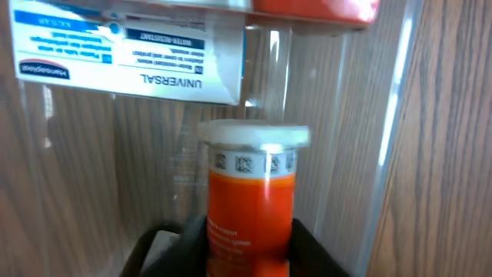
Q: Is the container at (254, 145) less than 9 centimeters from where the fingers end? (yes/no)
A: Yes.
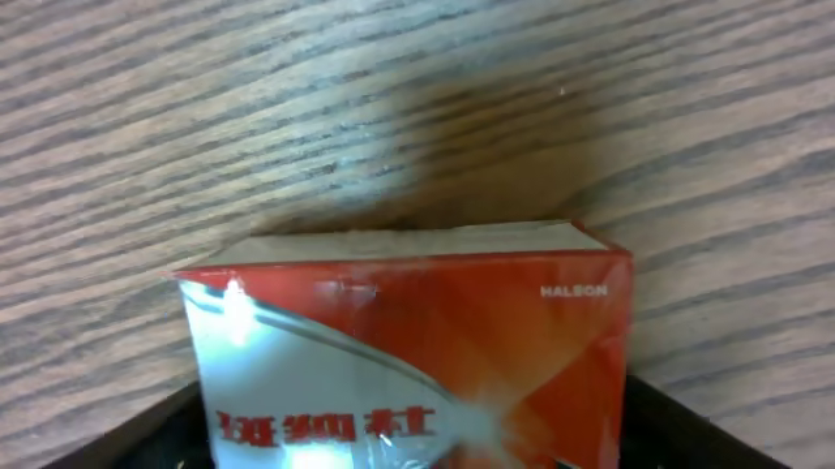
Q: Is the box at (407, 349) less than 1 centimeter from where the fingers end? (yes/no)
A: No.
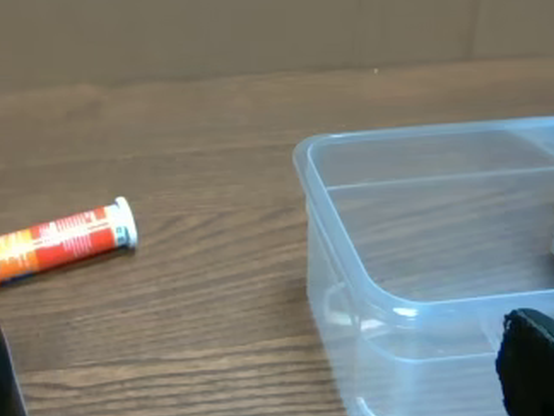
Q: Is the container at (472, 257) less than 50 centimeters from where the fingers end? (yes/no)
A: Yes.
